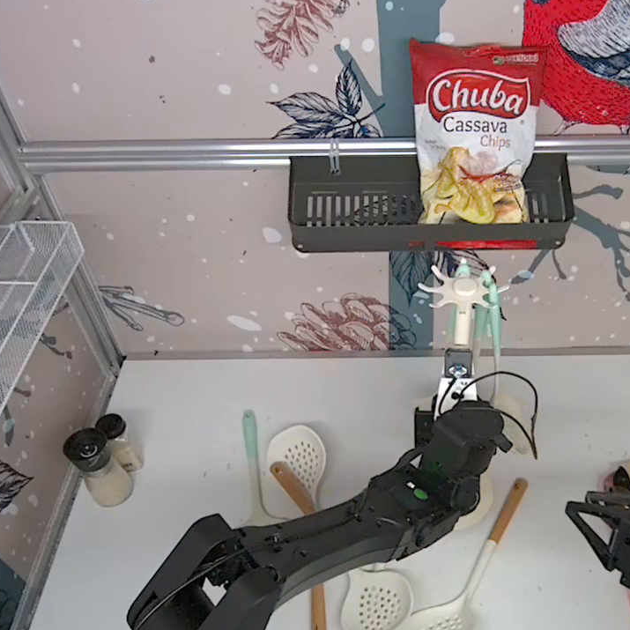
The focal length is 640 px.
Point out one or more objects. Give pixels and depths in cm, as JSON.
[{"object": "Chuba cassava chips bag", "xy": [478, 107], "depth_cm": 83.0}, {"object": "cream salt shaker", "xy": [127, 456], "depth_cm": 103.2}, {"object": "black lid pepper shaker", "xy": [86, 448], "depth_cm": 95.7}]
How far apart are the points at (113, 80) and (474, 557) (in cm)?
86.1
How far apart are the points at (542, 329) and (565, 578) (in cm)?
51.5
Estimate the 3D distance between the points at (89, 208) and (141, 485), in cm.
46.1
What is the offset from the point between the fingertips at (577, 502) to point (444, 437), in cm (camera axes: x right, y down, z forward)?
-15.2, -7.5, -6.5
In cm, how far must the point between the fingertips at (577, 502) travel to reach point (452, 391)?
18.4
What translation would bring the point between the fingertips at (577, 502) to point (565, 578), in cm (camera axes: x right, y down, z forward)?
5.0, 14.4, 22.7
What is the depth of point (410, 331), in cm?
124.9
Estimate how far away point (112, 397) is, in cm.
117.0
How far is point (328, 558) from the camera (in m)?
0.55
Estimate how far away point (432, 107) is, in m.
0.84
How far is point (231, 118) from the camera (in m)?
0.93
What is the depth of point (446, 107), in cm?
83.4
